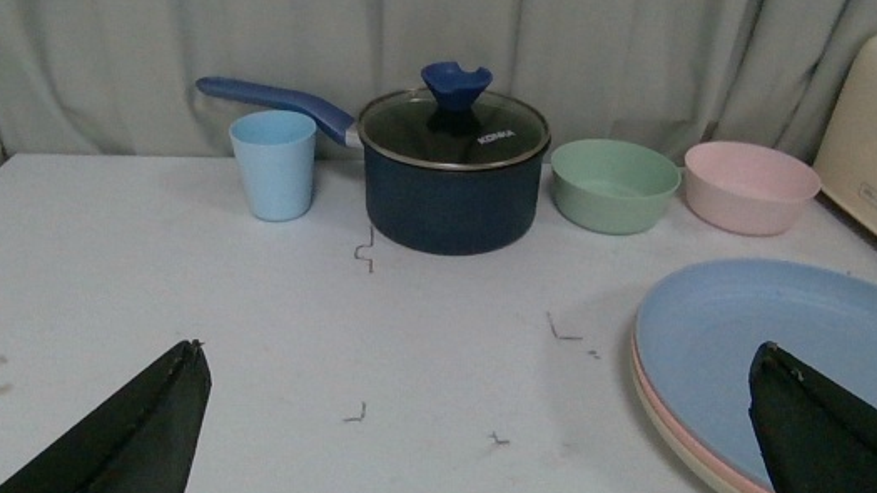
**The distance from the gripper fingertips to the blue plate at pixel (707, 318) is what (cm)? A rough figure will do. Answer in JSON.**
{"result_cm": 44}

